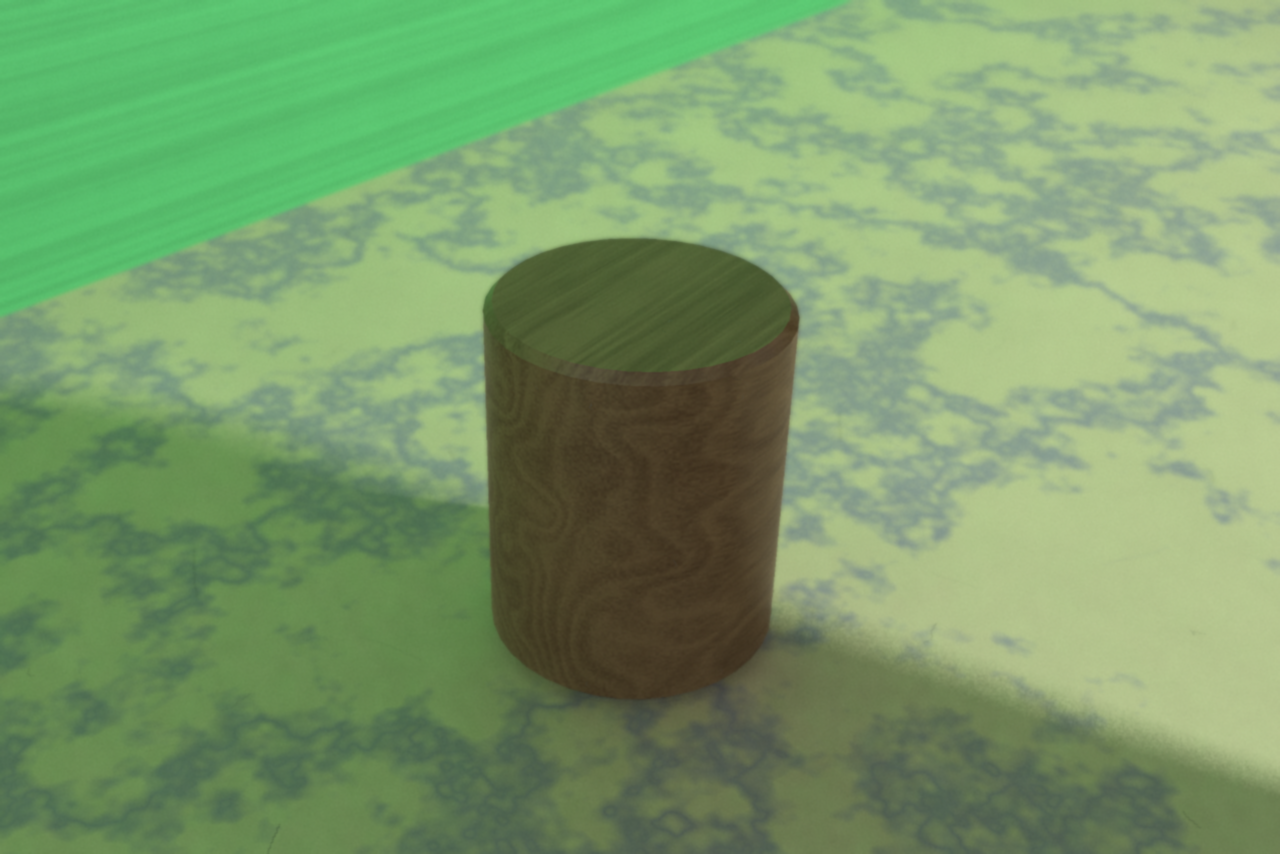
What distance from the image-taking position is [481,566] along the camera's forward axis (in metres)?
0.257

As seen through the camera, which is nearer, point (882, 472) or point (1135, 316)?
point (882, 472)

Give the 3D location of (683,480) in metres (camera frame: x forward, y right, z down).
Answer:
(0.206, 0.006, 0.008)

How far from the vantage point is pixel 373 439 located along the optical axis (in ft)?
0.958

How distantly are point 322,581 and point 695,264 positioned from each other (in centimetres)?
8.7

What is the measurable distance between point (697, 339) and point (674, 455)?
0.017 meters

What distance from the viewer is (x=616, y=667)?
0.223m

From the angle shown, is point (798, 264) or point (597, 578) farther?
point (798, 264)

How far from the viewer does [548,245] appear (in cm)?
37.5

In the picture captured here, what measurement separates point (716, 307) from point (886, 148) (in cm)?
24.8

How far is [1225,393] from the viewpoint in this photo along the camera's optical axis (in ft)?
1.046

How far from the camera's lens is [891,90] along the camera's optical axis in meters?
0.492

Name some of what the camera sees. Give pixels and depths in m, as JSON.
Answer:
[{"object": "cylinder", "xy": [636, 461], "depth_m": 0.203}]

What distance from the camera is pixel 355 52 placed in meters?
0.389

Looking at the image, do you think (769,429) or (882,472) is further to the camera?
(882,472)

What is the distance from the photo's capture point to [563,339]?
20.4 centimetres

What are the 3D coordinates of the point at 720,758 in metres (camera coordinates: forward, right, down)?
(0.218, 0.012, 0.050)

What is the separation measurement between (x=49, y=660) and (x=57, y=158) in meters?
0.145
